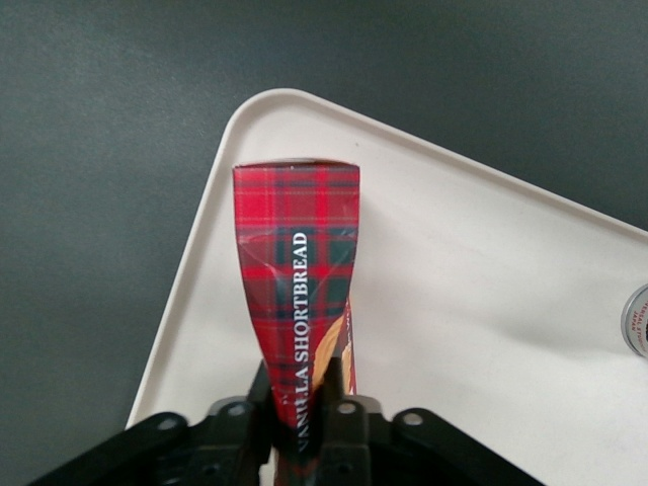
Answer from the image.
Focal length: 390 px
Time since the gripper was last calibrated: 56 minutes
Query: Compute the displacement from the fingertips to the tray at x=486, y=294 in the end-effector frame.
Result: 11.0 cm to the right, 1.2 cm up and 7.8 cm forward to reach the tray at x=486, y=294.
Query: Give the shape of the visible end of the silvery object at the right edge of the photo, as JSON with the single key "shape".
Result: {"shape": "round"}
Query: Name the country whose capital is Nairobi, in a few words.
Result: Kenya
Query: what's the side-to-side gap from the fingers to the box at x=300, y=294
Result: 0.4 cm to the right to line up with the box at x=300, y=294.
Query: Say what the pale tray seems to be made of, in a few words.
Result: Smooth, hard plastic
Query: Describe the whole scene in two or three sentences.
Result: A black gripper is holding a red tartan package of shortbread over a pale tray with rounded corners. The tray rests on a dark grey surface, and part of a silvery round object shows at the right edge.
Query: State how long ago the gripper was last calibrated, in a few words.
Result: 56 minutes ago
